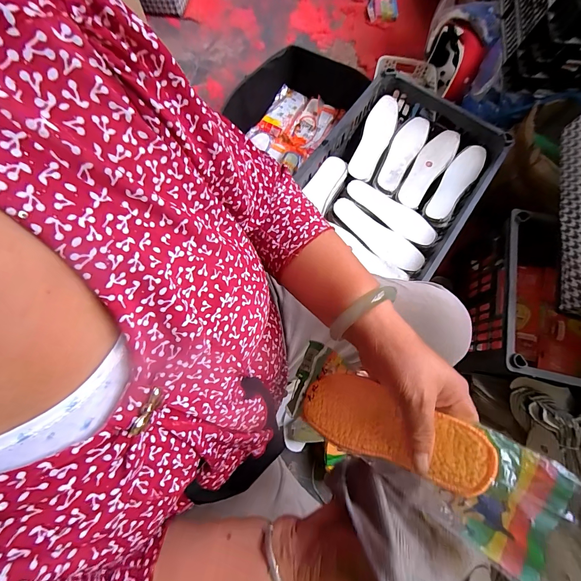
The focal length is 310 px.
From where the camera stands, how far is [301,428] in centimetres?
71.3

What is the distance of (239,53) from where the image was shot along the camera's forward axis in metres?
1.19

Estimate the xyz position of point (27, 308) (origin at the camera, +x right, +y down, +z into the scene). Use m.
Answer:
(-0.123, 0.008, 0.145)

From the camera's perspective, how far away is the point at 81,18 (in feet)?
0.49

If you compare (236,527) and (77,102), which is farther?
(236,527)

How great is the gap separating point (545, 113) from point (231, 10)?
119.4cm

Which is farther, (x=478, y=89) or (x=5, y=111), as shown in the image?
(x=478, y=89)

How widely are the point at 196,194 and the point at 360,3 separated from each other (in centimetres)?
148.0

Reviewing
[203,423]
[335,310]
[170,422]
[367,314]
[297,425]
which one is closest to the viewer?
[170,422]

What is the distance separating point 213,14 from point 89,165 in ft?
4.97

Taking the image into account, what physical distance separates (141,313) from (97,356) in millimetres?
33

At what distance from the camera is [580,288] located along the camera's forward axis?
56.2cm

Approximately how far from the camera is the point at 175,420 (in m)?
0.22

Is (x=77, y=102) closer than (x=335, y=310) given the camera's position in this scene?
Yes

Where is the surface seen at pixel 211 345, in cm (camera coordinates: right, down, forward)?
(-5.9, 4.1, 23.2)

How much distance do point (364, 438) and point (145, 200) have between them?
0.853ft

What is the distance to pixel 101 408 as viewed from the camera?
7.16 inches

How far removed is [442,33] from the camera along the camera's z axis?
37.21 inches

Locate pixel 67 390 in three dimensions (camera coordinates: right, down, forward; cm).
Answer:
(-11.9, 5.3, 16.5)

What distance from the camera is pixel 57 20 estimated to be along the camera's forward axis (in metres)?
0.14

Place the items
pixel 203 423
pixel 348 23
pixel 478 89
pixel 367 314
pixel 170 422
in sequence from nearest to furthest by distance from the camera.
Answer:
pixel 170 422, pixel 203 423, pixel 367 314, pixel 478 89, pixel 348 23

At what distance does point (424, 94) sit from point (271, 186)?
660 mm

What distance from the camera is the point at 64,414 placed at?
16.5 cm
